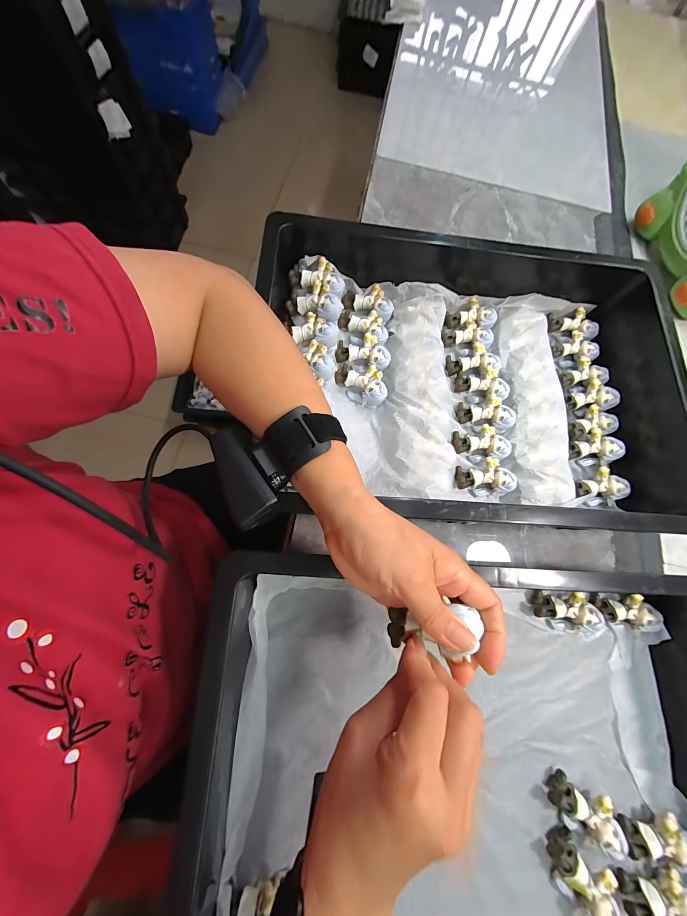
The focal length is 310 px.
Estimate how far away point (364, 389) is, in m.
0.35
